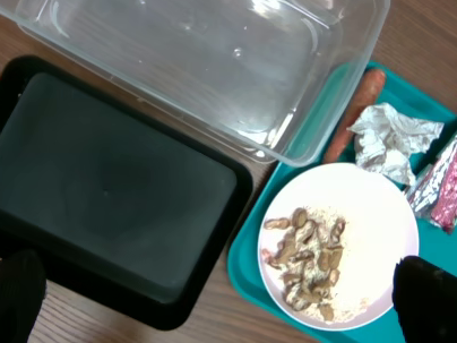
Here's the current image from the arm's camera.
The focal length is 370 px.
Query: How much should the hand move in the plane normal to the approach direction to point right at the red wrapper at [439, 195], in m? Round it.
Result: Right by 0.24 m; down by 0.16 m.
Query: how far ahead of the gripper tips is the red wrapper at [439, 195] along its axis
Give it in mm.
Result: 267 mm.
